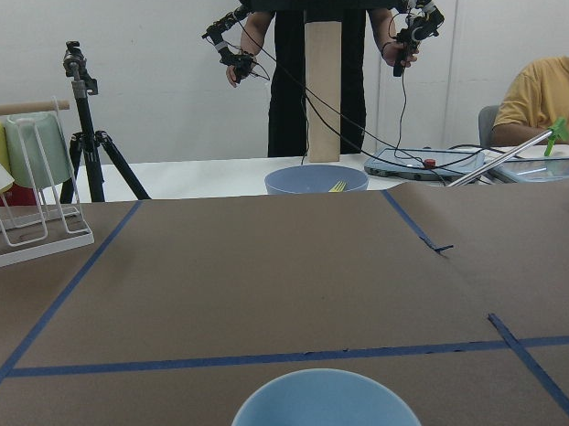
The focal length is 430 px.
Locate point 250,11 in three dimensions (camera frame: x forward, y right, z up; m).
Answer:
(1.175, -0.094, 0.556)

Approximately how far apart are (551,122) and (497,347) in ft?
4.85

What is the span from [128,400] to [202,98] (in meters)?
2.31

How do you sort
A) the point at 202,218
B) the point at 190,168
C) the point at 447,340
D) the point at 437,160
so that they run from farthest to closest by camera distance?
the point at 190,168 > the point at 437,160 > the point at 202,218 > the point at 447,340

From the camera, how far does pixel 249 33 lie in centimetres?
151.1

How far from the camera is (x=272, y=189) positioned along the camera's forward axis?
0.76 m

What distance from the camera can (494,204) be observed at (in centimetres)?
63.2

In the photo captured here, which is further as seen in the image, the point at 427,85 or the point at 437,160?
the point at 427,85

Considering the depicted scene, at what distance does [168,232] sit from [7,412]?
0.30 metres

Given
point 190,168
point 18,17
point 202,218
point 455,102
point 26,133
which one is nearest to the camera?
point 26,133

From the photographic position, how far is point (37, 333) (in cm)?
37.3

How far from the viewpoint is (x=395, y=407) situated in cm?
18.5

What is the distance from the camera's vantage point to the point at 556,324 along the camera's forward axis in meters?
0.36

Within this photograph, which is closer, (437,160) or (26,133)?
(26,133)

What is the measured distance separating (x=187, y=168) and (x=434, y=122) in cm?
184.0

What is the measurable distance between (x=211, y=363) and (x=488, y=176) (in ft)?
3.18

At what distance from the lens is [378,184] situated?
1.06m

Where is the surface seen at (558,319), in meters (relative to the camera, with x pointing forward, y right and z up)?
(0.367, 0.238, -0.093)

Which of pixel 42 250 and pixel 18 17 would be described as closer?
pixel 42 250

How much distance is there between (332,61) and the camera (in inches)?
47.23

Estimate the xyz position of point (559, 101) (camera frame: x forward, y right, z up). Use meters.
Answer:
(1.510, 0.979, 0.396)

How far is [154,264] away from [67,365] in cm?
16.6

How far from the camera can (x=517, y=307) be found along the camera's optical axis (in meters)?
0.39
